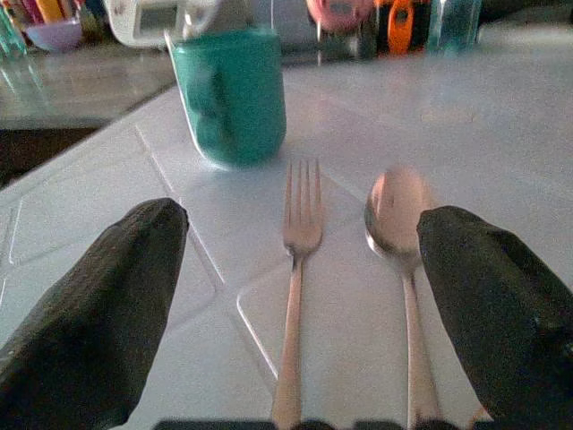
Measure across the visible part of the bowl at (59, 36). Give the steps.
True size ≈ 12.2 cm
Edges: (31, 41), (80, 33)
Size in pixels = √((80 − 31)² + (41 − 33)²) = 50 px
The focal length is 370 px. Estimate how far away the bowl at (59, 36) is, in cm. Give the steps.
Distance from the camera = focal length × true size ÷ size in pixels = 370 × 12.2 ÷ 50 = 90.3 cm
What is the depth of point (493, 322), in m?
0.070
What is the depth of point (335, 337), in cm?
15.2
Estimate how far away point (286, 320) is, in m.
0.161
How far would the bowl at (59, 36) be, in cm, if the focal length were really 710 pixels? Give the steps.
Distance from the camera = focal length × true size ÷ size in pixels = 710 × 12.2 ÷ 50 = 173.2 cm
